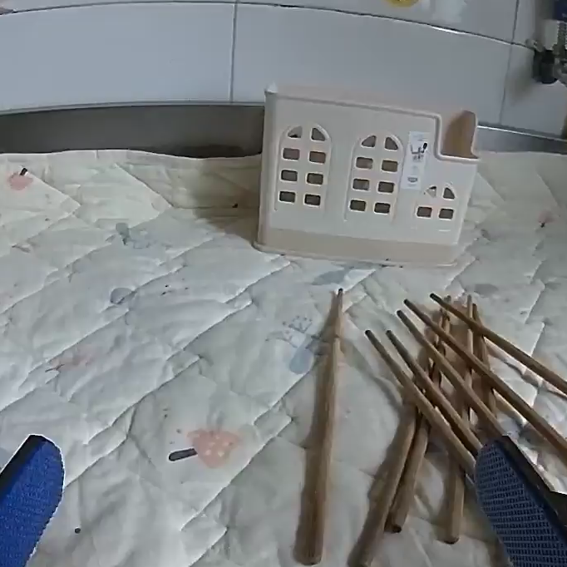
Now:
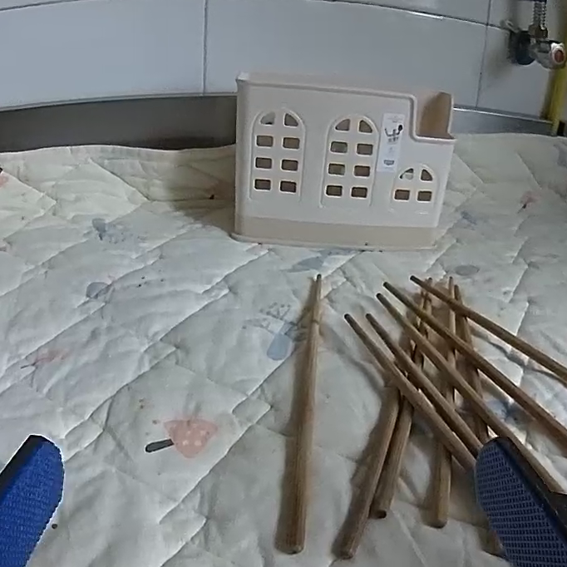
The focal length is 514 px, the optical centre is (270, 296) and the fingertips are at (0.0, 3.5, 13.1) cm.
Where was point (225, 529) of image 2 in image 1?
[246, 539]
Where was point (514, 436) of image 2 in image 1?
[523, 451]
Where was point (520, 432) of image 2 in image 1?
[532, 453]
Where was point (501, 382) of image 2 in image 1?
[515, 402]
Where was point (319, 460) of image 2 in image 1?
[338, 474]
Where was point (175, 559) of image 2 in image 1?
[195, 566]
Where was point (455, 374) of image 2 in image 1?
[471, 393]
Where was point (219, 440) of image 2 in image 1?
[242, 451]
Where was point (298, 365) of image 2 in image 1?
[318, 379]
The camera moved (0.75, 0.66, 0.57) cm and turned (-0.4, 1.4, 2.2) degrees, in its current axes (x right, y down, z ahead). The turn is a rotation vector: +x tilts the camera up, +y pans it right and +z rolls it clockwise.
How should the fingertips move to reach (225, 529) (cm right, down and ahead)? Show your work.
Match in image 1: (246, 539)
Lens distortion: too large to triangulate
Depth ≈ 20.6 cm
Right of the camera ≈ -1.9 cm
Down from the camera ≈ 10.1 cm
Offset = (right, down, depth) - fingertips = (-1.9, 10.1, 20.6) - (0.0, 3.5, 13.1) = (-1.9, 6.6, 7.5) cm
Between the fingers? no
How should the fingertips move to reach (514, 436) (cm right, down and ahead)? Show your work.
Match in image 1: (523, 451)
Lens distortion: too large to triangulate
Depth ≈ 24.7 cm
Right of the camera ≈ 13.1 cm
Down from the camera ≈ 7.5 cm
Offset = (right, down, depth) - fingertips = (13.1, 7.5, 24.7) - (0.0, 3.5, 13.1) = (13.1, 4.0, 11.6) cm
Between the fingers? no
